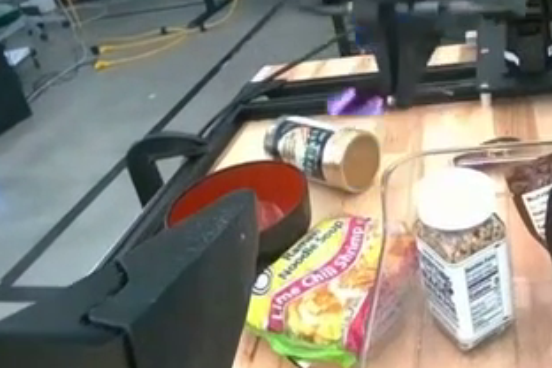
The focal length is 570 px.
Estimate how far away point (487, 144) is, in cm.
58.4
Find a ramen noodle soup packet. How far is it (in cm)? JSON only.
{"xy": [310, 303], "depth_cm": 36.8}
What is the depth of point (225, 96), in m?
3.250
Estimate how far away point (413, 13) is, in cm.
42.5
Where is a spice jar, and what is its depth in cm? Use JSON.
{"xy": [459, 230], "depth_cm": 32.0}
